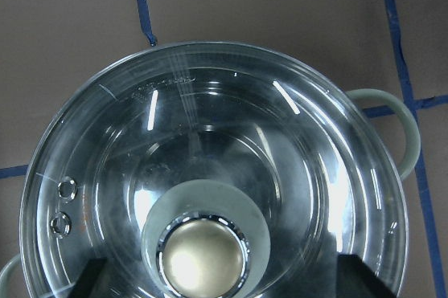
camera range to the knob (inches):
6.8
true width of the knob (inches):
1.5
